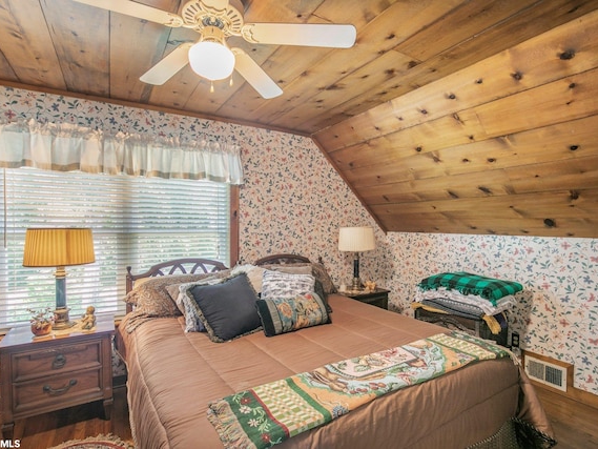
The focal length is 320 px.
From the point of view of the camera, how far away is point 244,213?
308 centimetres

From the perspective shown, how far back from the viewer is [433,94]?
227cm

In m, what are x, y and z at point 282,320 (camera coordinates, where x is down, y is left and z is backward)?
(0.61, 0.11, -2.03)

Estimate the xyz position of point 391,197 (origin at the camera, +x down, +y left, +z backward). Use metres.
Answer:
(-0.29, -0.98, -3.44)

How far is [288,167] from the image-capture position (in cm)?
335

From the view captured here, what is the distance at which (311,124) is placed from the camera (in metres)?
3.15

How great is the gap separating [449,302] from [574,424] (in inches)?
42.6

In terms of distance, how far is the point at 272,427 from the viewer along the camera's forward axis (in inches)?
41.1

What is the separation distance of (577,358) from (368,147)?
236 cm

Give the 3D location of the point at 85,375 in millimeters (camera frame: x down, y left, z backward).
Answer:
(1003, 1416, -2082)

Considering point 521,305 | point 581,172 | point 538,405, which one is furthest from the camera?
point 521,305

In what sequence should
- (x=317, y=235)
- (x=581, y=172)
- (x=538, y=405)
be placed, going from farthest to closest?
1. (x=317, y=235)
2. (x=581, y=172)
3. (x=538, y=405)

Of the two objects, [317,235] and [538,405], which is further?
[317,235]

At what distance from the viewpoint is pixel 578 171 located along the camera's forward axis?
6.86 feet

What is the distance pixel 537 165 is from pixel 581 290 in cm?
109

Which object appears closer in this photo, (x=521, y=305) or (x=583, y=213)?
(x=583, y=213)

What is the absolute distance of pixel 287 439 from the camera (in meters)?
1.03

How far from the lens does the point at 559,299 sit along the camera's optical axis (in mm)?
2605

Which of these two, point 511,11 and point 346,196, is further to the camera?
point 346,196

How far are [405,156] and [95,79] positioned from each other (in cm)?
248

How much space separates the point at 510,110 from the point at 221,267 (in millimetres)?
2488

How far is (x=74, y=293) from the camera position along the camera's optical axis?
2415 mm

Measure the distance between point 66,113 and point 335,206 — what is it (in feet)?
8.58
